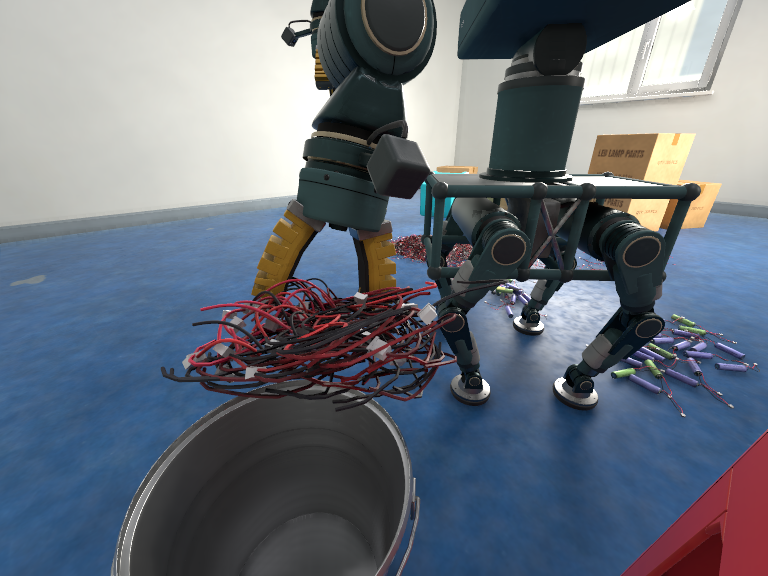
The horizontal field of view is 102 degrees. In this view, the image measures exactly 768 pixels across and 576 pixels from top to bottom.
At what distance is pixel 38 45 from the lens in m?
1.865

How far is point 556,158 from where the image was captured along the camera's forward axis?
636 millimetres

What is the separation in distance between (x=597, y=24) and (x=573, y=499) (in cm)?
84.0

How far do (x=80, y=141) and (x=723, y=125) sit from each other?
4984 millimetres

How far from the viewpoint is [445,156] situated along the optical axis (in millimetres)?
4551

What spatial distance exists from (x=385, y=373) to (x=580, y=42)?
71.4 cm

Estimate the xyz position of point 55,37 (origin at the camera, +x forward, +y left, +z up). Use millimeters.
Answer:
(1897, 1990, 1517)

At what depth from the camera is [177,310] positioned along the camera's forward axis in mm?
1185

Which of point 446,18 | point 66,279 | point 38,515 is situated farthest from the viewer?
point 446,18

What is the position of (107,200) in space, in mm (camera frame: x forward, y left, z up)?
(2279, 2011, 636)

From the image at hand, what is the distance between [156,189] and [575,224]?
289.8 cm

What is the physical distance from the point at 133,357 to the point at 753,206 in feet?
14.283

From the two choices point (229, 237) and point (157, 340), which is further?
point (229, 237)

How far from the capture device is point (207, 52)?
7.862 ft

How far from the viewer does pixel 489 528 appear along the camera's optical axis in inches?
20.13

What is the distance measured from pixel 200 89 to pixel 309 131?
3.156 feet

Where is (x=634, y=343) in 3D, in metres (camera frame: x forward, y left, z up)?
(0.657, -0.526, -0.116)

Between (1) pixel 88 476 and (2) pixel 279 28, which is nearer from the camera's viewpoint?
(1) pixel 88 476

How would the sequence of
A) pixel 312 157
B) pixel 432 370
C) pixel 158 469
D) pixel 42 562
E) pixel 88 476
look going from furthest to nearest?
pixel 88 476, pixel 42 562, pixel 158 469, pixel 312 157, pixel 432 370

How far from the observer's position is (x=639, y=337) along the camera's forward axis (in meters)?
0.649

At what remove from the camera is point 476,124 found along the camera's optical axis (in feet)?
14.088

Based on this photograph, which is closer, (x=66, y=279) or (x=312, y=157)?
(x=312, y=157)

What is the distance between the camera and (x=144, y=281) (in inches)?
56.59
